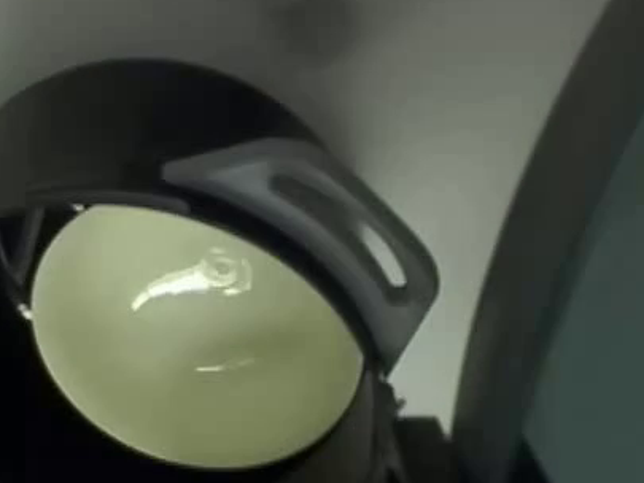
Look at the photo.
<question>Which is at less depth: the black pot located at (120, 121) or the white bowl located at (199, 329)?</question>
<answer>The black pot.</answer>
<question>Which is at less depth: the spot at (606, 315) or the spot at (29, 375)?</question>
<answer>The spot at (606, 315).</answer>
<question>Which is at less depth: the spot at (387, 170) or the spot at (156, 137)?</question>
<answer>The spot at (156, 137).</answer>
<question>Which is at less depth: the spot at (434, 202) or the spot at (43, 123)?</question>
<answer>The spot at (43, 123).</answer>
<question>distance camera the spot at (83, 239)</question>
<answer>~275 millimetres.</answer>
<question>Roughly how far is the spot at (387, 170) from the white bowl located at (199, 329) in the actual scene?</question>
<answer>~66 millimetres.</answer>
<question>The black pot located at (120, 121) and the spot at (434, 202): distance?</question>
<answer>~107 millimetres.</answer>
